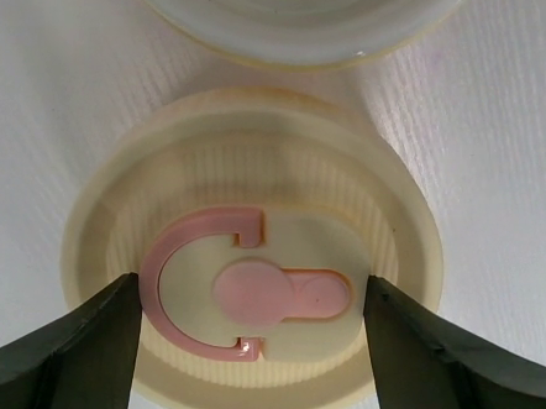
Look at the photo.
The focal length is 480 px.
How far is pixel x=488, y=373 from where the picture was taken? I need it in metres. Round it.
0.08 metres.
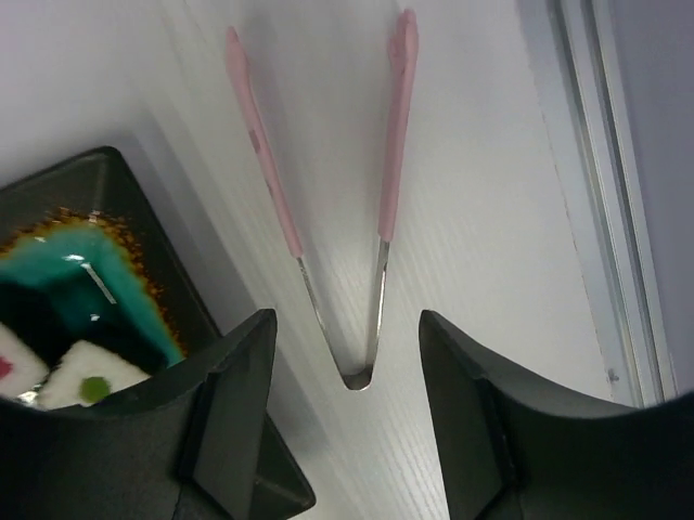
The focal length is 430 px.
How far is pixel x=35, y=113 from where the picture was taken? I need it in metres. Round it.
0.18 metres.
